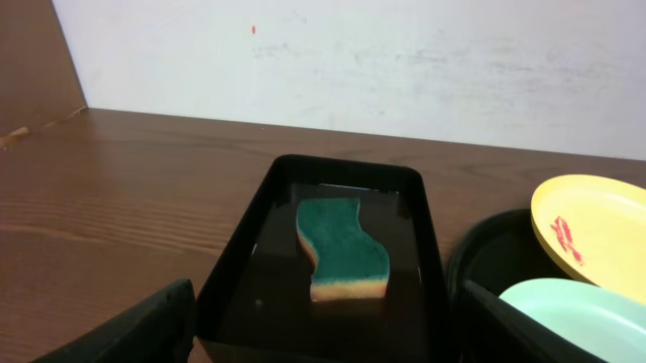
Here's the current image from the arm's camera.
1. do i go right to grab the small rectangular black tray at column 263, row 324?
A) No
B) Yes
A) No
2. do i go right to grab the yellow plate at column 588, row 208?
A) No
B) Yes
B) Yes
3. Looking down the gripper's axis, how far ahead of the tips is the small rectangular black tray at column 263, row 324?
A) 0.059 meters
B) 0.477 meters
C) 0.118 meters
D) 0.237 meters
C) 0.118 meters
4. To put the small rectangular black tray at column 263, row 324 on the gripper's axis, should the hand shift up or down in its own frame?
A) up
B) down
B) down
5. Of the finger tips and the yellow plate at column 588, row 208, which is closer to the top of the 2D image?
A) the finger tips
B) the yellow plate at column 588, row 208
B) the yellow plate at column 588, row 208
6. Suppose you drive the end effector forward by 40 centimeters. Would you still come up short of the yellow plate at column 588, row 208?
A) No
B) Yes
A) No
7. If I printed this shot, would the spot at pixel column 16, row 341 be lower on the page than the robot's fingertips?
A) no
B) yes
B) yes
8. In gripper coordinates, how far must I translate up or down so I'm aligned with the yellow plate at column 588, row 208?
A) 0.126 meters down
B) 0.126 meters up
A) 0.126 meters down
